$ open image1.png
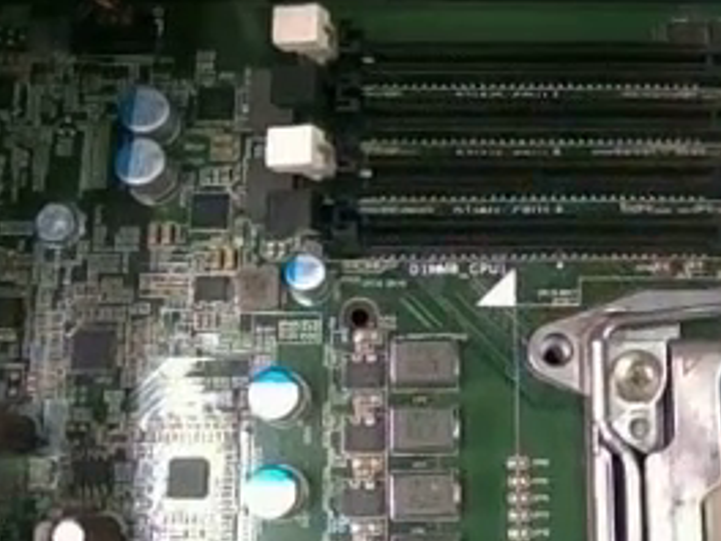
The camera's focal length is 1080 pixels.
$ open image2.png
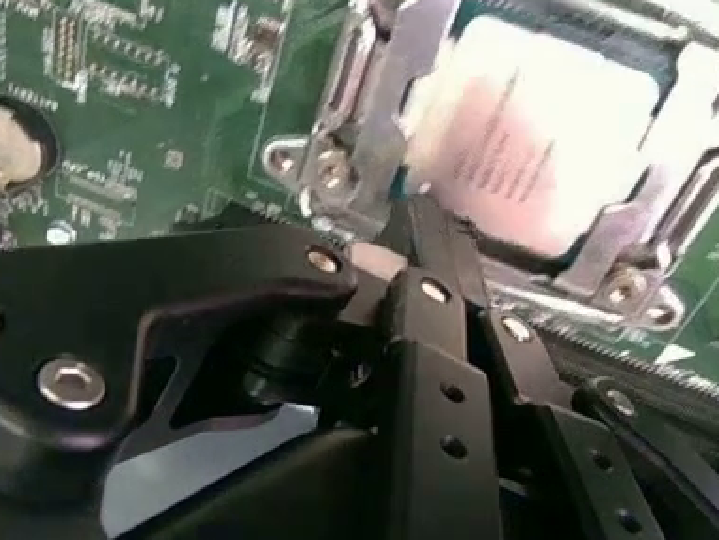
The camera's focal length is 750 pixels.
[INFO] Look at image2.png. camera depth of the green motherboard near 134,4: 16.3 cm
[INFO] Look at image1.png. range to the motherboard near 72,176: 19.4 cm
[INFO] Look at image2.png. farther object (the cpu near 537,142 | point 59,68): point 59,68
